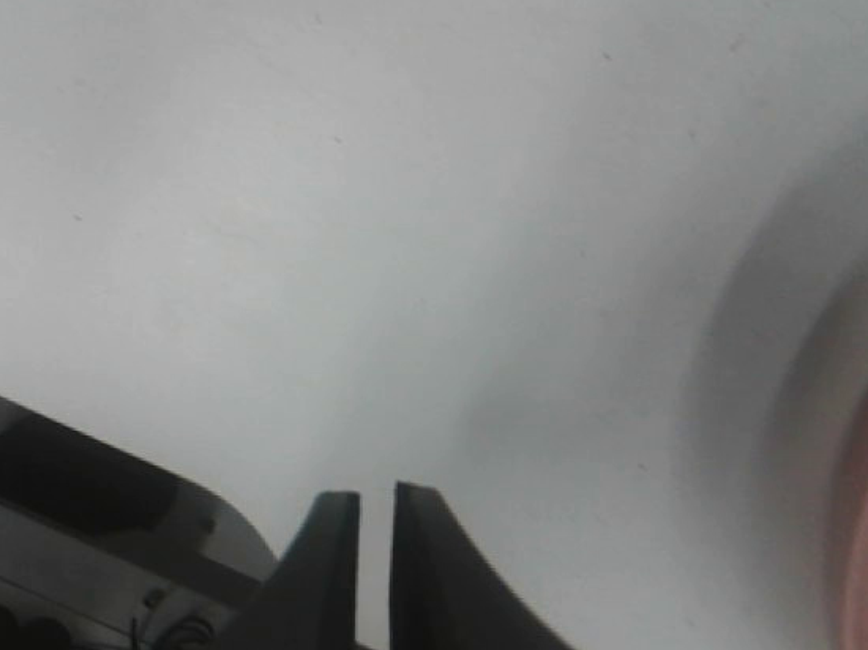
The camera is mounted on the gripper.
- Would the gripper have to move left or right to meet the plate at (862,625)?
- Hmm, right.
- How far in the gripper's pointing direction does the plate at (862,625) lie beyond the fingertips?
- Approx. 6.6cm.
